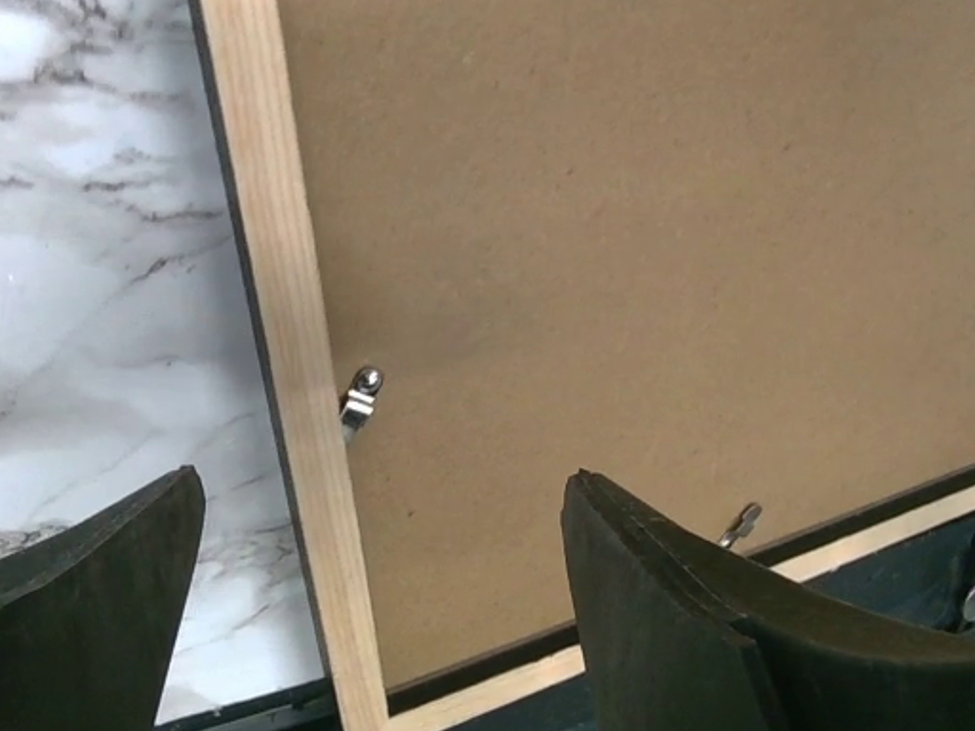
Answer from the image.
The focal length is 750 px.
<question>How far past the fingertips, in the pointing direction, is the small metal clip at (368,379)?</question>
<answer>4.9 cm</answer>
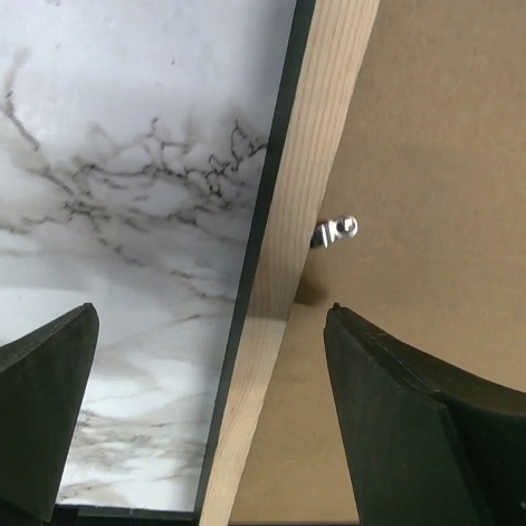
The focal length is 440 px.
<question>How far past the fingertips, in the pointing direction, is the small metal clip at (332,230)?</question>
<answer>2.5 cm</answer>
